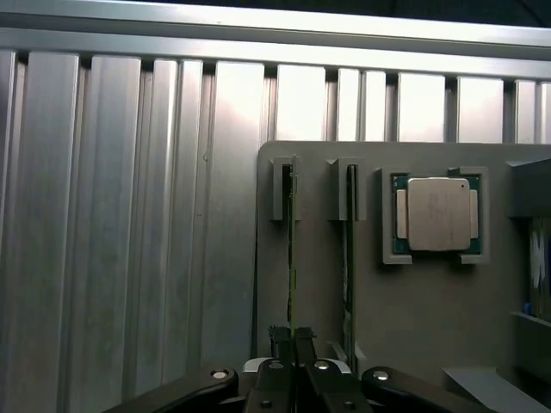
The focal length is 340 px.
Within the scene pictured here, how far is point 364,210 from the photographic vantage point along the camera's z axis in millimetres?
189

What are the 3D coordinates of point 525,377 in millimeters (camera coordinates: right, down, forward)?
(156, 104, 209)

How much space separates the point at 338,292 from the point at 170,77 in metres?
0.173

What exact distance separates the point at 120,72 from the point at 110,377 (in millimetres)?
193

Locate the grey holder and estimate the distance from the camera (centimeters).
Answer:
[318, 284], 20.8 centimeters

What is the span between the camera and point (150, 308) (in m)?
0.211

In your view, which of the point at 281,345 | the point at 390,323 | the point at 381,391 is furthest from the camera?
the point at 390,323

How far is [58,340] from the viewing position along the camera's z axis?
0.208 meters

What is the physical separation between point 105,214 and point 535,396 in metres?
0.292

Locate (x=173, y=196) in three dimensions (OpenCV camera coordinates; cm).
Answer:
(-6.4, -0.9, 21.5)

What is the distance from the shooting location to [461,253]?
0.202 meters

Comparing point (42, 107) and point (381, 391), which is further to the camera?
point (42, 107)

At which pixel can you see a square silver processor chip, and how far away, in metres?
[436, 213], 0.198 metres

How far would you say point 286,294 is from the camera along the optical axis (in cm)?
20.9

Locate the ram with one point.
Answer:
(291, 249)

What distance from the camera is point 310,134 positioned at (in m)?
0.218

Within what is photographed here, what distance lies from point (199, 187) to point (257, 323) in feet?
0.306

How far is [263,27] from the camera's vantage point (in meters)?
0.220

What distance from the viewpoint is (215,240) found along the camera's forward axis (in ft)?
0.700
